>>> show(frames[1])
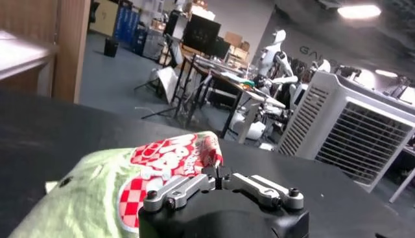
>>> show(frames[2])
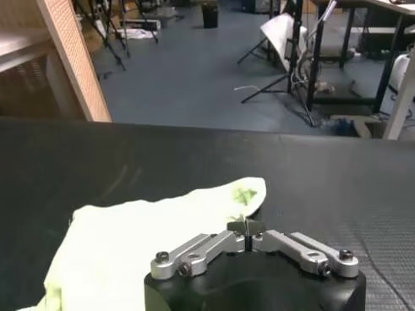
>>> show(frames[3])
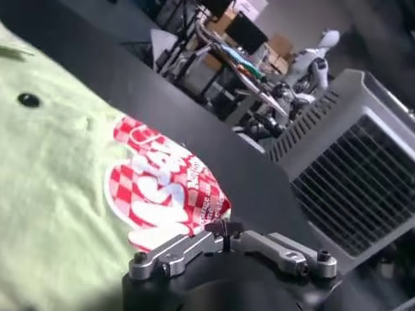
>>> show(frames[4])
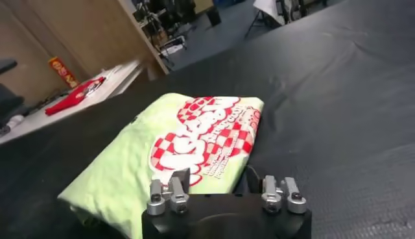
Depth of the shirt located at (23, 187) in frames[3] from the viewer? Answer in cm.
around 17 cm

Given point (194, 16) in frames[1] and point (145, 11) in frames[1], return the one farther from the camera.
point (145, 11) in frames[1]

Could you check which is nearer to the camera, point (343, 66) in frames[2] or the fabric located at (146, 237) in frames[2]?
the fabric located at (146, 237) in frames[2]

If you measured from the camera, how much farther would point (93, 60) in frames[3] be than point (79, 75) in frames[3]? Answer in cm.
around 6 cm

